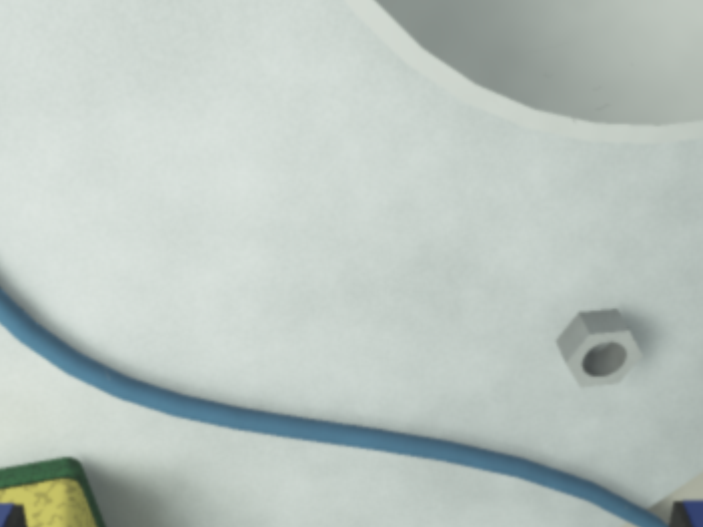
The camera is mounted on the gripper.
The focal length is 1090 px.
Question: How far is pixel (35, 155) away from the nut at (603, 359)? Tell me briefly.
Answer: Roughly 13.5 centimeters.

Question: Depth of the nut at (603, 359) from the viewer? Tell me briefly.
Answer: 25.5 centimeters or so.

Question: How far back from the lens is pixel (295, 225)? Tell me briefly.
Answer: I'd estimate 22.5 centimeters.

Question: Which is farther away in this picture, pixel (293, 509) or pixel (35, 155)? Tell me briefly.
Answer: Pixel (293, 509) is further away.

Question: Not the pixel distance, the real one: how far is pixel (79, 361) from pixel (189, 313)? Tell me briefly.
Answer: About 2.5 centimeters, straight-line.

